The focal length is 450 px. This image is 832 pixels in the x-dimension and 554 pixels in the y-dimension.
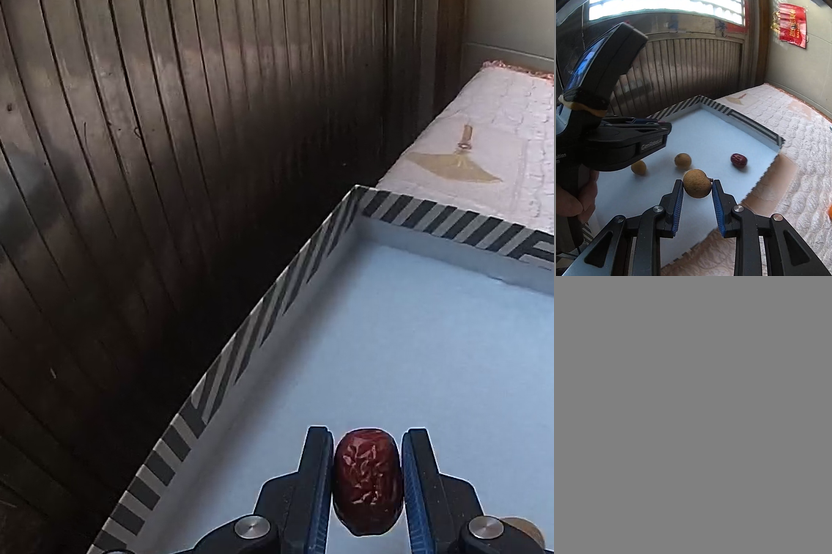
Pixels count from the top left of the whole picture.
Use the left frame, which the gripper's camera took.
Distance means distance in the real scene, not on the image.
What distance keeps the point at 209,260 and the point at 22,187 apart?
0.180 meters

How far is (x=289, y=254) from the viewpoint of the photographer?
0.479 m

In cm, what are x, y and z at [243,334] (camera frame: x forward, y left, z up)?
(17.3, 1.3, -2.2)

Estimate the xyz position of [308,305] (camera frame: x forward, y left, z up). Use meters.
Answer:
(0.217, -0.015, -0.014)

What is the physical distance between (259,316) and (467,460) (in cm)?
10.1

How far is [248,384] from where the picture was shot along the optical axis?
0.184m

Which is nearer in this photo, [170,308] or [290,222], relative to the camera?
[170,308]

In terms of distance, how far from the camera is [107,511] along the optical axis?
0.950ft

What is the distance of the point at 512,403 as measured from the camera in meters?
0.166

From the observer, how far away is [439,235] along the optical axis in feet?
0.742

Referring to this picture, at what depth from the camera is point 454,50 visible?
2.166 ft

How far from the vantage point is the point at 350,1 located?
42.8 centimetres

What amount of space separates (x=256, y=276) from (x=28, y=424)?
253 millimetres

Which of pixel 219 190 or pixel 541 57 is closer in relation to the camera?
pixel 219 190

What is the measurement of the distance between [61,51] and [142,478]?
204 millimetres

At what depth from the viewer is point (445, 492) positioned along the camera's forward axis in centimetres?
8.2

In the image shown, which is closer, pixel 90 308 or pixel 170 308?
pixel 90 308
